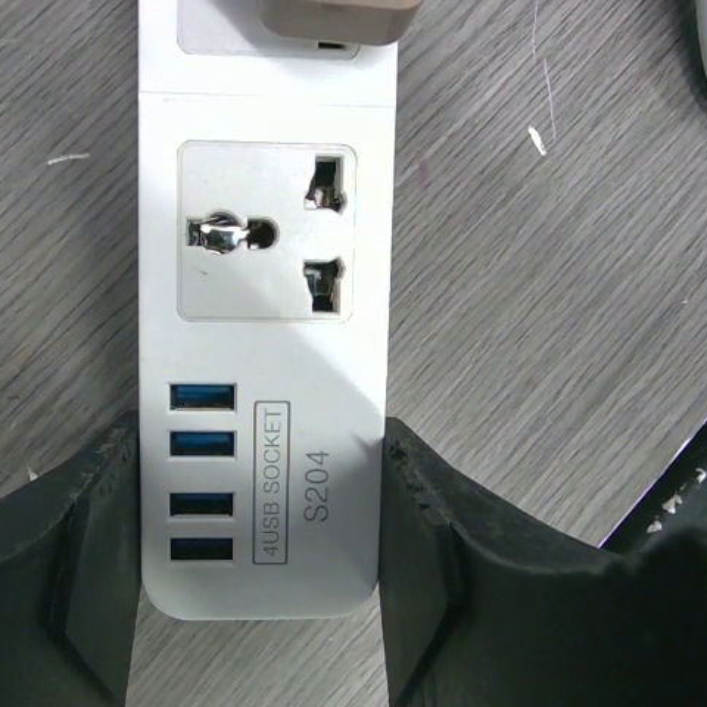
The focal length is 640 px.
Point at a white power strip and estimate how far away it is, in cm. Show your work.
Location: (265, 109)
Edge pixels: (140, 309), (388, 309)
Apparent span = 388 - 140 = 248 px
Actual span ≈ 4.8 cm
Distance from the camera = focal length * actual span / apparent span = 640 * 4.8 / 248 = 12.4 cm
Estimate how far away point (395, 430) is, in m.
0.13
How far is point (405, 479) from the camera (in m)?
0.11
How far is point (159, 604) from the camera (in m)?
0.13
